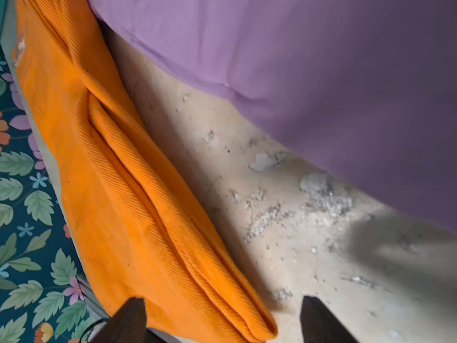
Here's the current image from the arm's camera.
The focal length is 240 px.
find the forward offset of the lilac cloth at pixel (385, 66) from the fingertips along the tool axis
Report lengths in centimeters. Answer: That'd be 2.0 centimeters.
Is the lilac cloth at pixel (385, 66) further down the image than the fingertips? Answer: No.
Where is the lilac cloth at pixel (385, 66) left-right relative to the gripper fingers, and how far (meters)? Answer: It's 0.054 meters to the right.
